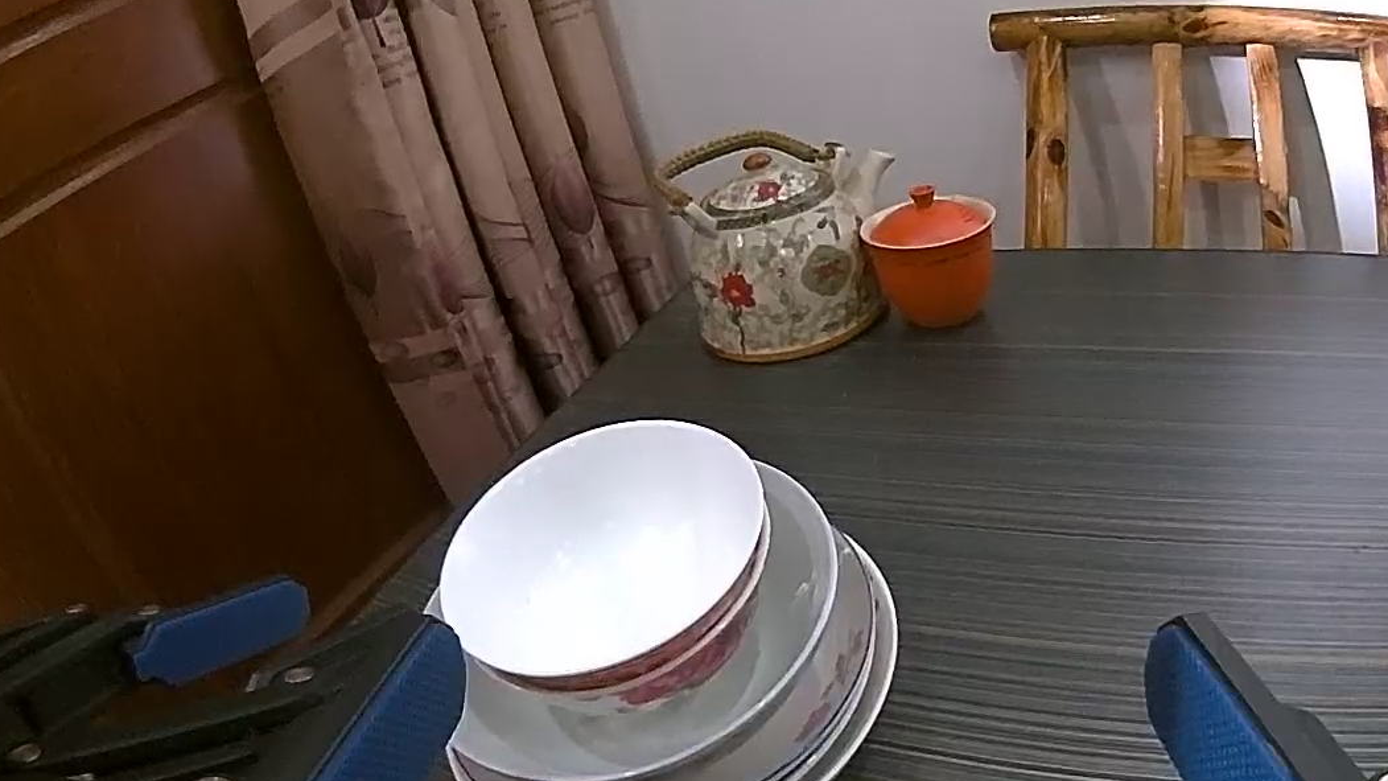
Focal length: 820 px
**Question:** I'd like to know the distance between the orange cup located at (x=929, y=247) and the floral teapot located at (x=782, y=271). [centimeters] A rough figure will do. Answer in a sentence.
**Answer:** The distance separating the orange cup located at (x=929, y=247) and the floral teapot located at (x=782, y=271) is roughly 9 cm.

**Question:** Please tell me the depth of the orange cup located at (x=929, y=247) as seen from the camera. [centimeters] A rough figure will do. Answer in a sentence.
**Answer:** From the lens, the orange cup located at (x=929, y=247) is about 49 cm away.

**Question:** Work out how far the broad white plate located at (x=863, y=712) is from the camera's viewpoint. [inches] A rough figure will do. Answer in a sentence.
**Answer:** In this image, the depth of the broad white plate located at (x=863, y=712) is roughly 10 in.

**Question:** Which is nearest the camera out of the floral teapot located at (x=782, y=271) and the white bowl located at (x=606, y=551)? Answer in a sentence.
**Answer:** From the camera's viewpoint, the closer of the floral teapot located at (x=782, y=271) and the white bowl located at (x=606, y=551) is the white bowl.

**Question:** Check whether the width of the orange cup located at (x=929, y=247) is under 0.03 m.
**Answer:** no

